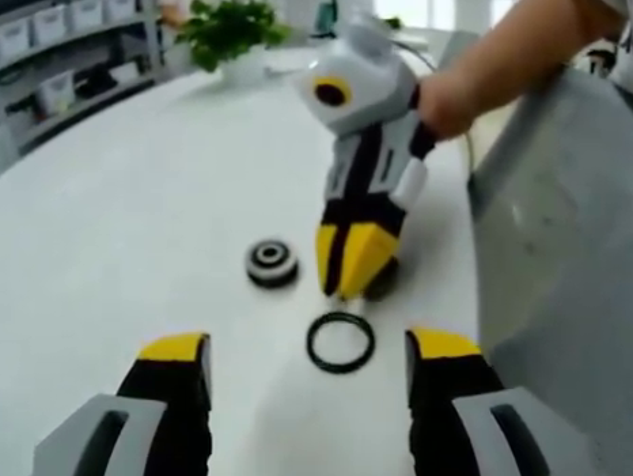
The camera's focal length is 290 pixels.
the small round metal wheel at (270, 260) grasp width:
4.0 cm.
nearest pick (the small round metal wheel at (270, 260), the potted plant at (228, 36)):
The small round metal wheel.
